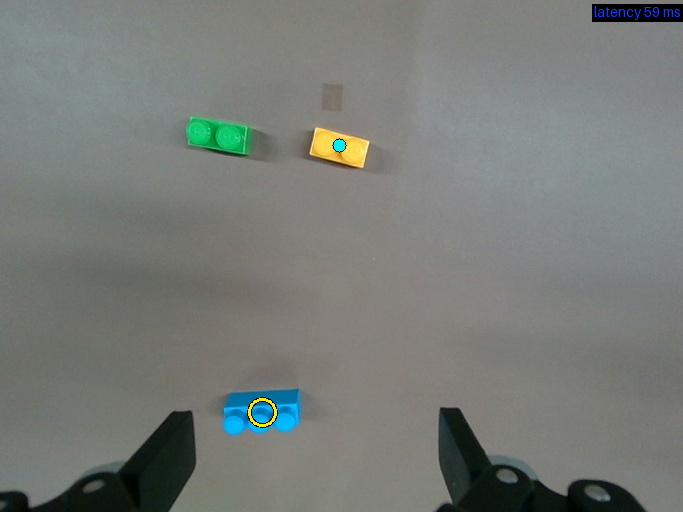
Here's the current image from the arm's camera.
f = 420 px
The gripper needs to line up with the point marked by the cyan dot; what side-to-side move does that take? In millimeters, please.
right by 4
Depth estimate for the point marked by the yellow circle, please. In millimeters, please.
523
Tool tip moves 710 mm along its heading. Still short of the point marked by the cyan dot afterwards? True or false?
false
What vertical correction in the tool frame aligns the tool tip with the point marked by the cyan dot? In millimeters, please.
up by 163
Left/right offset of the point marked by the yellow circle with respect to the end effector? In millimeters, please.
left by 94
